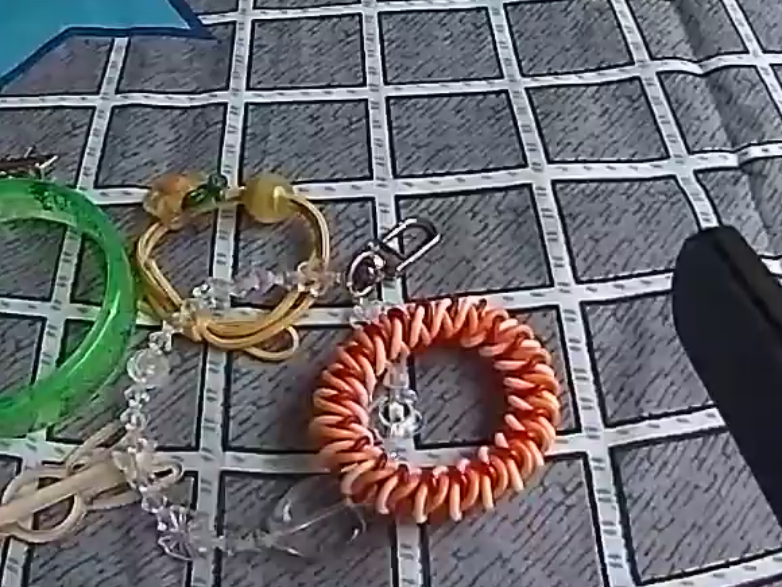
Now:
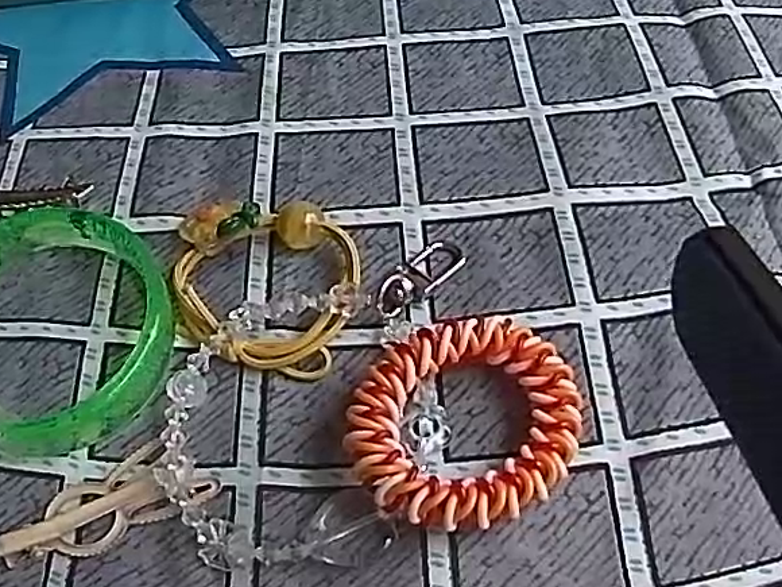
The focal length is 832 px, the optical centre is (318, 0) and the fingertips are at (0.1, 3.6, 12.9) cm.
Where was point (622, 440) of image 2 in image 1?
[601, 428]
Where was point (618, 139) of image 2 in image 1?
[599, 114]
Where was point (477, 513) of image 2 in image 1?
[449, 504]
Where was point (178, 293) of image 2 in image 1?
[141, 268]
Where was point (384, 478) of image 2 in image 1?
[352, 465]
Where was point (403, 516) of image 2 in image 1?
[372, 505]
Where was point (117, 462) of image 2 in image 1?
[77, 444]
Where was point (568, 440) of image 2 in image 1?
[544, 428]
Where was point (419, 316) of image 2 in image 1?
[391, 295]
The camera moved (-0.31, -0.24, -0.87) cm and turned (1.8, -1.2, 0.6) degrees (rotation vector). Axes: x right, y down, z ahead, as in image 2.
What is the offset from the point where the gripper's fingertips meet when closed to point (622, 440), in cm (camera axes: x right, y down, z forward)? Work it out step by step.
Match in image 1: (601, 428)
Lens distortion: too large to triangulate
Depth: about 16.5 cm
Right of the camera: about 7.1 cm
Down from the camera: about 10.3 cm
From the fingertips = (right, down, depth) - fingertips = (7.1, 10.3, 16.5) - (0.1, 3.6, 12.9) = (7.0, 6.7, 3.6) cm
Between the fingers? no
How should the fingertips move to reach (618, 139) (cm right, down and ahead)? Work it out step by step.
Match in image 1: (599, 114)
Lens distortion: too large to triangulate
Depth: about 24.3 cm
Right of the camera: about 9.3 cm
Down from the camera: about 4.3 cm
From the fingertips = (right, down, depth) - fingertips = (9.3, 4.3, 24.3) - (0.1, 3.6, 12.9) = (9.2, 0.7, 11.4) cm
Between the fingers? no
